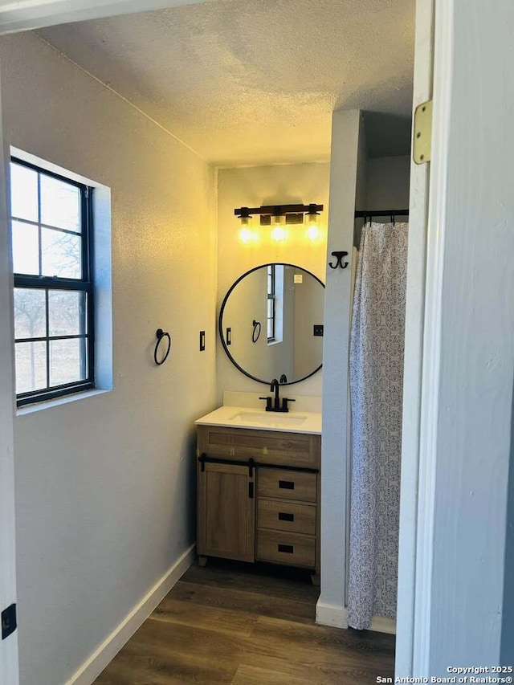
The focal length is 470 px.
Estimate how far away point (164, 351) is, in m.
2.439
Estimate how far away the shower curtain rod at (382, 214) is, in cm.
230.9
